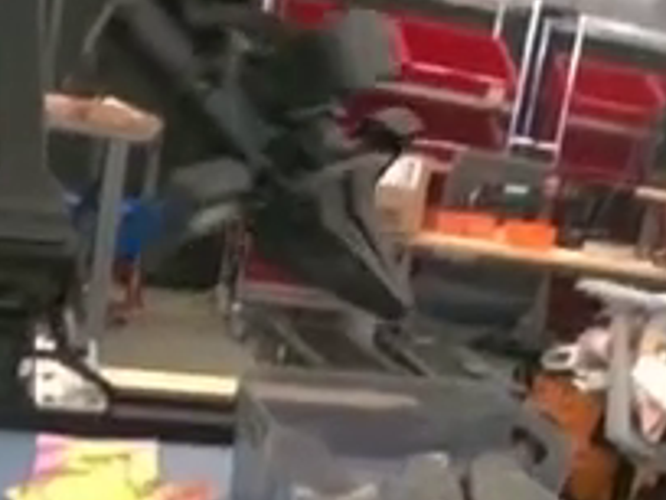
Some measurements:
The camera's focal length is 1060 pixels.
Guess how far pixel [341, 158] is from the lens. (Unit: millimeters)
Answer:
520mm.
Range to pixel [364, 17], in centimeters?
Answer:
48cm.
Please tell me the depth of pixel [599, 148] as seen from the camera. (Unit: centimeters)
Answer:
419cm.
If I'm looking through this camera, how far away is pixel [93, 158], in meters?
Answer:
2.75m.
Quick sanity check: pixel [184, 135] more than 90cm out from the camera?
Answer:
No.
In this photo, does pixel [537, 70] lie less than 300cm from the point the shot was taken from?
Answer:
No.
